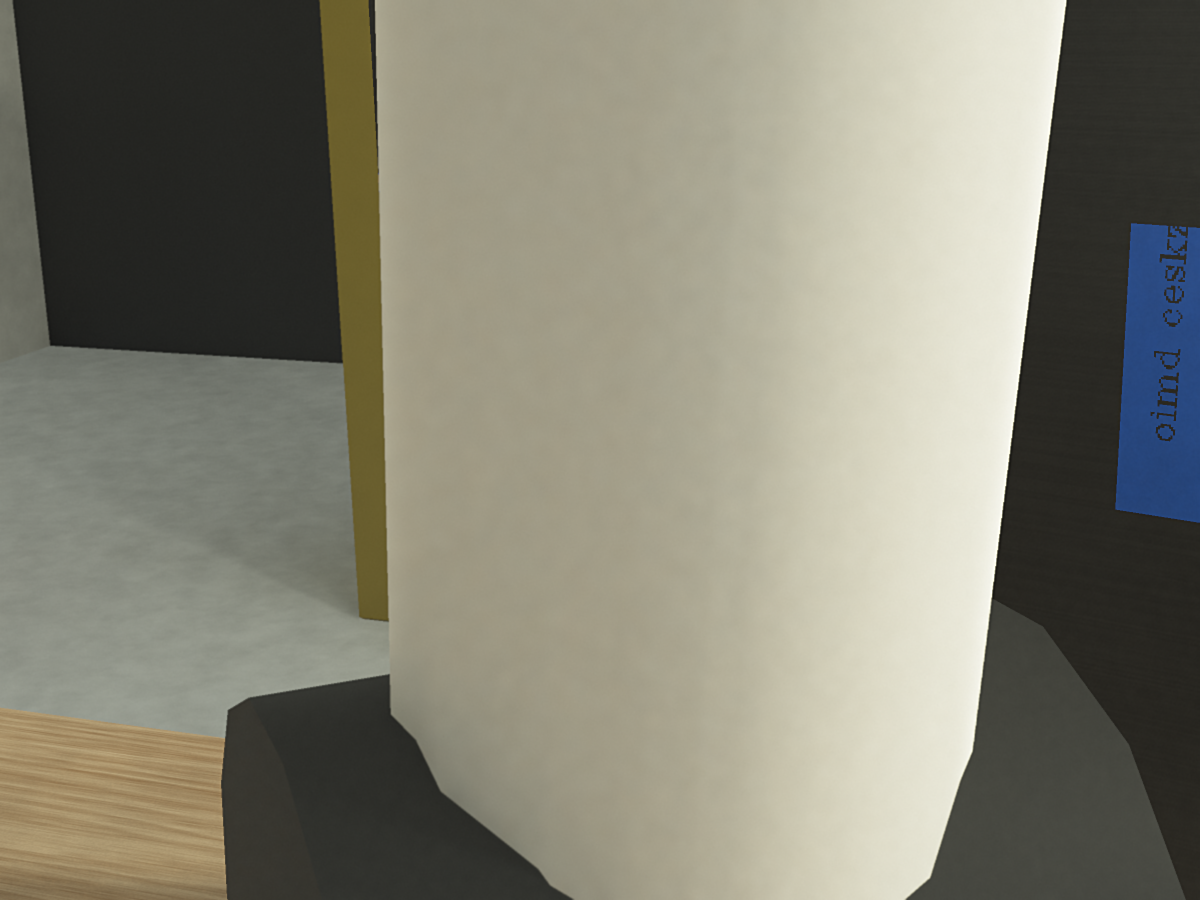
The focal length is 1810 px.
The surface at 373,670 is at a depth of 2.562 meters.
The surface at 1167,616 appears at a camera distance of 0.310 meters.
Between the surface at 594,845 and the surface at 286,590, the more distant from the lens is the surface at 286,590.
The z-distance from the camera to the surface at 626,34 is 0.142 meters.
